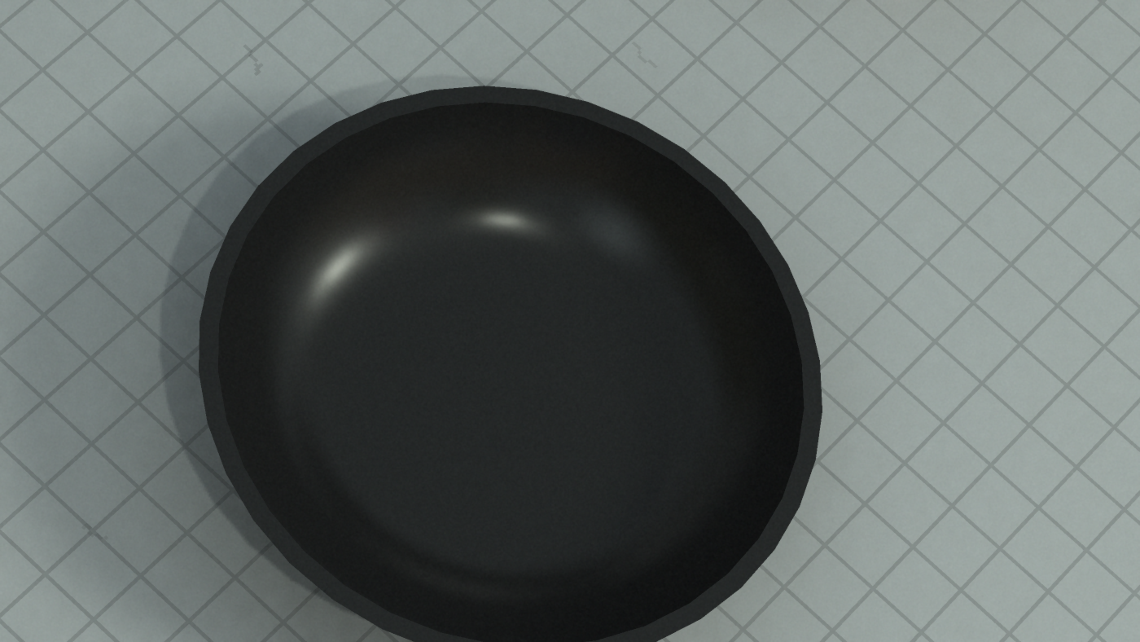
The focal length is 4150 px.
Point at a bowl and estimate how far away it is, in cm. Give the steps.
Pixel: (510, 371)
Endpoints: (199, 363), (819, 363)
Size in pixels = 819 - 199 = 620 px
True size ≈ 9.8 cm
Distance = focal length * true size / size in pixels = 4150 * 9.8 / 620 = 65.6 cm
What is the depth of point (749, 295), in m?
0.67
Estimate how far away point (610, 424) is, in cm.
66.4
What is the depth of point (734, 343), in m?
0.67
